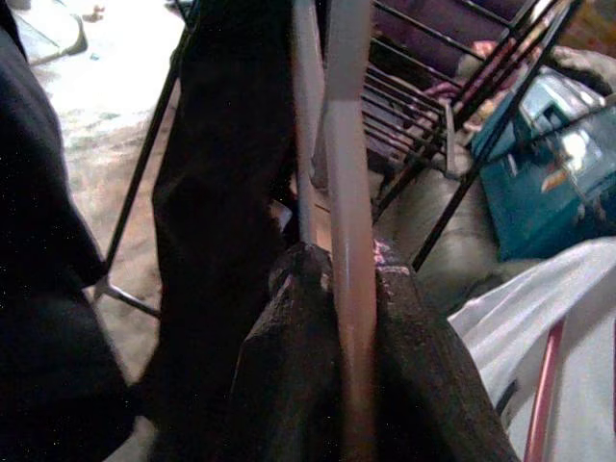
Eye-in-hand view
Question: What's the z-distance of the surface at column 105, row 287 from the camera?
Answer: 809mm.

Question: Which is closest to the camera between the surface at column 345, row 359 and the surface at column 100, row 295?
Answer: The surface at column 345, row 359.

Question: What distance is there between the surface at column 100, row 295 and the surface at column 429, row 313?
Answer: 898mm.

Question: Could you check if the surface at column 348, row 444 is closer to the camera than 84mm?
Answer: Yep.

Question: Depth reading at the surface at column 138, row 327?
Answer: 812mm.

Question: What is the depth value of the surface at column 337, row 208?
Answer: 68mm.

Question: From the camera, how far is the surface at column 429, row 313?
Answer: 64mm.

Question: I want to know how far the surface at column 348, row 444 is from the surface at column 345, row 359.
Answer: 12mm.

